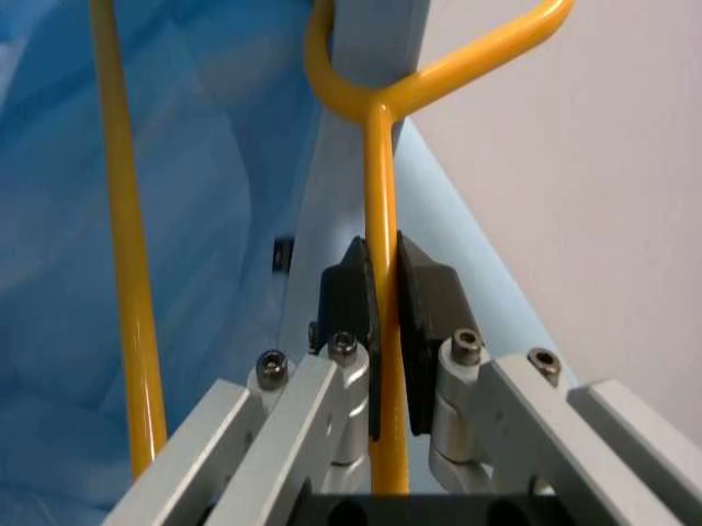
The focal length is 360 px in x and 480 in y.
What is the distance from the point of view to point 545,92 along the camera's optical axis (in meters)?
0.523

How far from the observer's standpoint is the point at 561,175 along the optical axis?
0.528 meters

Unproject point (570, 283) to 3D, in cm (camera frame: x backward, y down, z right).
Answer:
(-53.9, 2.0, 34.3)

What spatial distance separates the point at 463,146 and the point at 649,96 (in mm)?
247

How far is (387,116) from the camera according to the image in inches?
5.18

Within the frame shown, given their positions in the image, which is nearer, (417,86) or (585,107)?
(417,86)

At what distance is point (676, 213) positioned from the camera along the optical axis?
0.485m

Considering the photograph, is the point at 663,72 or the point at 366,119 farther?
the point at 663,72

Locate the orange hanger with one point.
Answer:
(380, 166)

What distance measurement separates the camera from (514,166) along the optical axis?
549 mm

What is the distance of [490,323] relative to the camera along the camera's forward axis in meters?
0.463

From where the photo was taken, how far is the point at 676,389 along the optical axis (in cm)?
50.7

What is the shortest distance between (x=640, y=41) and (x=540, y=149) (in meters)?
0.155

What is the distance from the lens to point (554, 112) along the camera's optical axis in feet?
1.713

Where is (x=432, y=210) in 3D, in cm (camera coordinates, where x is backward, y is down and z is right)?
(-48.0, -5.6, 11.6)

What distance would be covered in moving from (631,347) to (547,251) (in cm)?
15.7

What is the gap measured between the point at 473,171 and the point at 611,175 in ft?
0.625
